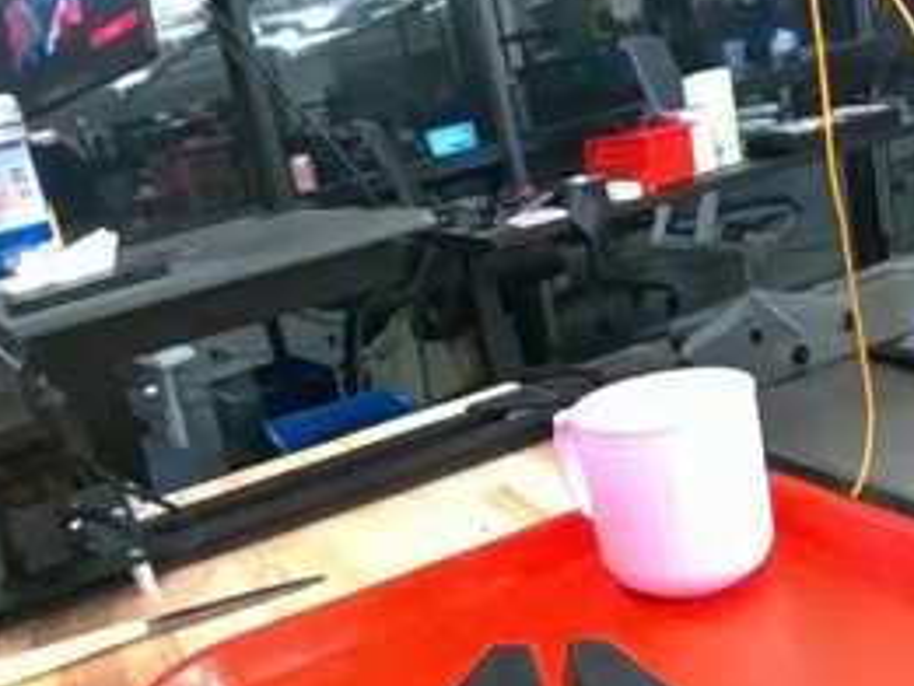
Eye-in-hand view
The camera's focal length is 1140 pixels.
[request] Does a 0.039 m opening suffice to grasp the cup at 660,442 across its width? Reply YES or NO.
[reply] NO.
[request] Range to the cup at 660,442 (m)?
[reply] 0.504
